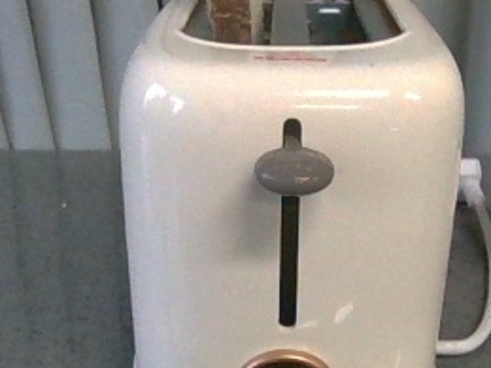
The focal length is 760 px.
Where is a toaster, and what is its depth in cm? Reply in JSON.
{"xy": [289, 161], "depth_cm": 22.3}
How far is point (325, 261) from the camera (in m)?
0.261
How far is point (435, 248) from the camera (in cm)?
27.3
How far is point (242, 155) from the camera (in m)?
0.244
